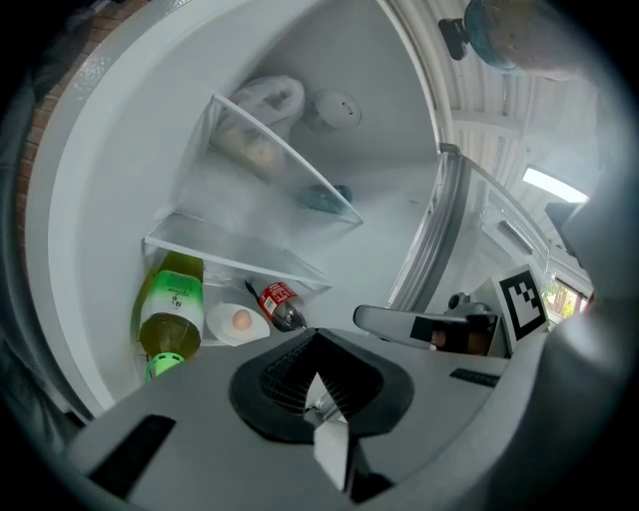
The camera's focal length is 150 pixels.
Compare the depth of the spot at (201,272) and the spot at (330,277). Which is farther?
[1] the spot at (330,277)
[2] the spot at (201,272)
[1] the spot at (330,277)
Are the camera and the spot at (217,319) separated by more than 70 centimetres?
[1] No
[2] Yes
[1] No
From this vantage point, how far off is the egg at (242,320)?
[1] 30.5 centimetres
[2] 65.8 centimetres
[1] 30.5 centimetres
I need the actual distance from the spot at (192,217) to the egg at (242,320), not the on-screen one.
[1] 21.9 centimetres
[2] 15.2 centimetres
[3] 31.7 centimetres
[3] 31.7 centimetres
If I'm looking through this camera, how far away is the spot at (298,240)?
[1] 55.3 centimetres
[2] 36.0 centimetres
[1] 55.3 centimetres
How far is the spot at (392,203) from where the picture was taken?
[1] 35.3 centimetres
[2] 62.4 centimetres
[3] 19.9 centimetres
[1] 35.3 centimetres
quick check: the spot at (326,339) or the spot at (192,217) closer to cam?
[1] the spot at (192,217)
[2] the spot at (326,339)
[2] the spot at (326,339)
